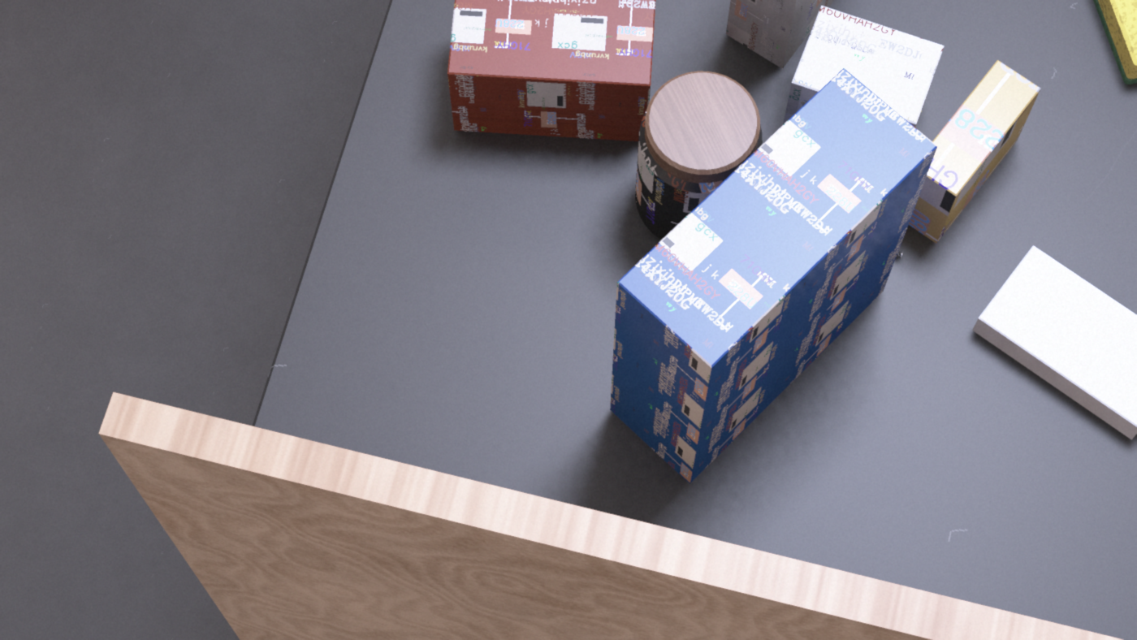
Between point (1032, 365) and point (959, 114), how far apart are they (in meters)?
0.146

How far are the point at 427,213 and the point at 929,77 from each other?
296mm

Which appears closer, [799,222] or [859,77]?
[799,222]

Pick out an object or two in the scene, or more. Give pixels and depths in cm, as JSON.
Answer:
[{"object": "box", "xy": [973, 147], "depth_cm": 115.1}]

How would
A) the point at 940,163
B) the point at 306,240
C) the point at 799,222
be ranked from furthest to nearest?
1. the point at 306,240
2. the point at 940,163
3. the point at 799,222

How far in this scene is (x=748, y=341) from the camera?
0.996m

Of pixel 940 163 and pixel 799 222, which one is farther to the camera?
pixel 940 163

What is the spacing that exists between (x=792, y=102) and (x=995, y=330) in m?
0.172

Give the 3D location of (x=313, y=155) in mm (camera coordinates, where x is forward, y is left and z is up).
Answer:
(2102, 257, 166)

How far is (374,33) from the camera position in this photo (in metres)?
2.152

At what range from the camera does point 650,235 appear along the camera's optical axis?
1205mm

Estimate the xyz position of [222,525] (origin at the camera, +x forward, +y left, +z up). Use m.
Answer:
(1.030, 0.171, -0.102)

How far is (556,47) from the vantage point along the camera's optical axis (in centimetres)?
116.8

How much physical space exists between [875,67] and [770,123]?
0.088 metres

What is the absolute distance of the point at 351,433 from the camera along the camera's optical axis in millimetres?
1162

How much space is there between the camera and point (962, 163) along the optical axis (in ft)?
3.764

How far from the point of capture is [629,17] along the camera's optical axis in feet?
3.854

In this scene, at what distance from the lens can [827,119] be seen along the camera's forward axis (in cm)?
101.9
